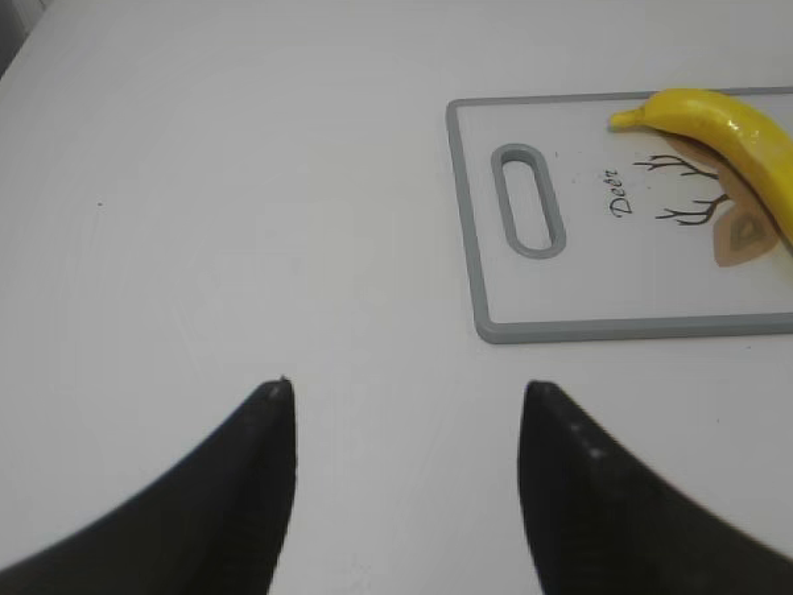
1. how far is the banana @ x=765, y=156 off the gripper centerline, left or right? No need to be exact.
Right: 25 centimeters
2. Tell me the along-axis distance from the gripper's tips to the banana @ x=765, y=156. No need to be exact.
34 centimeters
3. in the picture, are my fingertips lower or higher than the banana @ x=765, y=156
Lower
